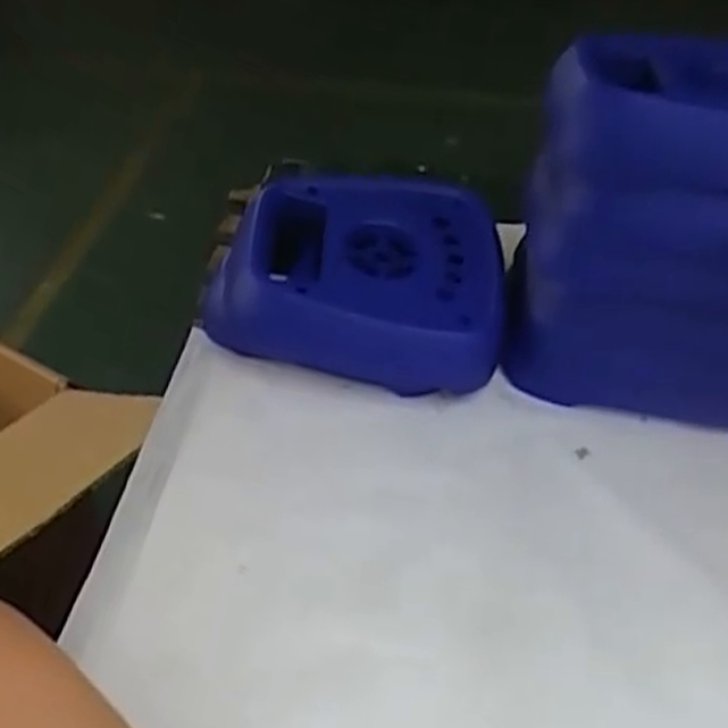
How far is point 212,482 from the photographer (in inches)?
19.67

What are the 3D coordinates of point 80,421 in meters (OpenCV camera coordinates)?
(-0.275, 0.056, 0.869)

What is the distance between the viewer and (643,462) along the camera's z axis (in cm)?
52.5

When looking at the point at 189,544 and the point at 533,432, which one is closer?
the point at 189,544

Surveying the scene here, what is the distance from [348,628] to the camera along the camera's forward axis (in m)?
0.43

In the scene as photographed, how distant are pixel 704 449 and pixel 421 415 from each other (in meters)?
0.17

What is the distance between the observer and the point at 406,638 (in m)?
0.43

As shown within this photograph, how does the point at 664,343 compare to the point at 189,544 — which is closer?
the point at 189,544

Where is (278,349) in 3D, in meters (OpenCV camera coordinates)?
(-0.057, -0.010, 0.600)

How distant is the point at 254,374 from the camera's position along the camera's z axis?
1.865 ft

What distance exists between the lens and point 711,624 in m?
0.45

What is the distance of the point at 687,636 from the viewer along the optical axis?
1.439 feet

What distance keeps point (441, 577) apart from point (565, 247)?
0.20m

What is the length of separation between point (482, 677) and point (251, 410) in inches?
8.25

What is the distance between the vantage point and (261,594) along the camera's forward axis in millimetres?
445

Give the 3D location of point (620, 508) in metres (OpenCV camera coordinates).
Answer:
(0.142, 0.080, 0.499)

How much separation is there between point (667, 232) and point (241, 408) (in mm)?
259

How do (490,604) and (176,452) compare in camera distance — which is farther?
(176,452)

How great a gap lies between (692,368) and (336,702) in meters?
0.31

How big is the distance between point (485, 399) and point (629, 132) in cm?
18.2

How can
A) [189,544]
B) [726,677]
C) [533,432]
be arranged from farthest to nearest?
[533,432] → [189,544] → [726,677]

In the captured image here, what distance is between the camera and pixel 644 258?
0.51 metres

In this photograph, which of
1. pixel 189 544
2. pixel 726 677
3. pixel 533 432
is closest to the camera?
pixel 726 677
